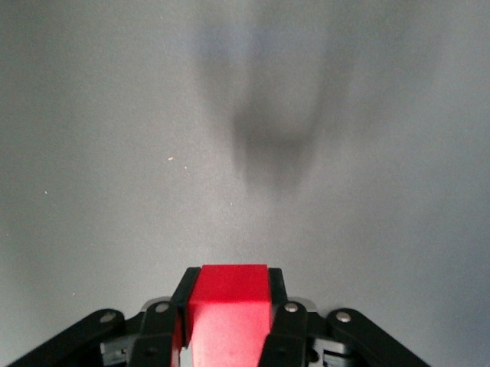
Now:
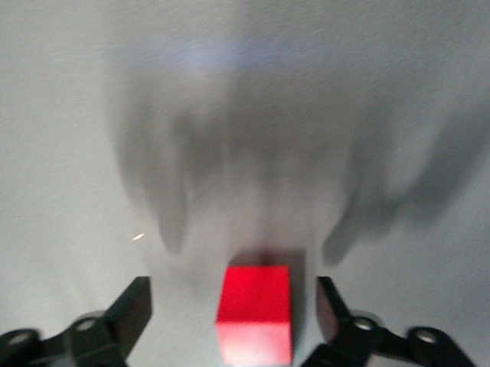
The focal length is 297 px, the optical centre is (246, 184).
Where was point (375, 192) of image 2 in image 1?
[385, 268]
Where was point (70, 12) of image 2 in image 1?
[238, 186]
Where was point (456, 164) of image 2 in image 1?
[428, 254]
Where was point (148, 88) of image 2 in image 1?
[270, 218]
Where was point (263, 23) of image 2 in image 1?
[334, 194]
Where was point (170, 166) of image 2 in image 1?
[273, 254]
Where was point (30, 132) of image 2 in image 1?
[195, 236]
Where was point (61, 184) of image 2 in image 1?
[204, 262]
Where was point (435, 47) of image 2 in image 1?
[415, 206]
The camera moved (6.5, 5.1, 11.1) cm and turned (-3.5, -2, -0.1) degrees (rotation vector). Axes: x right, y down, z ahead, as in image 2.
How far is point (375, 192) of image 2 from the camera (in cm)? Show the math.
Same point in image 1: (385, 268)
Lens distortion: small
Without the rotation = (385, 268) rotated by (3.5, 2, 0.1) degrees = (395, 250)
Disparity in y = 250 - 192 = 58 px
Pixels from centre = 250 - 184 = 66 px
Depth = (focal length * move down - pixels from centre * move ahead) / disparity = (297 * 5.1 - 66 * 11.1) / 58 = (1514.7 - 732.6) / 58 = 782.1 / 58 = 13.5 cm
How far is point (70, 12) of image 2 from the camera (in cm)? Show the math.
Same point in image 1: (238, 186)
Lens distortion: small
Without the rotation = (238, 186) rotated by (3.5, 2, 0.1) degrees = (248, 168)
Disparity in x = 248 - 70 = 178 px
Pixels from centre = 248 - 246 = 2 px
Depth = (focal length * move right - pixels from centre * move ahead) / disparity = (297 * 6.5 - 2 * 11.1) / 178 = (1930.5 - 22.2) / 178 = 1908.3 / 178 = 10.7 cm
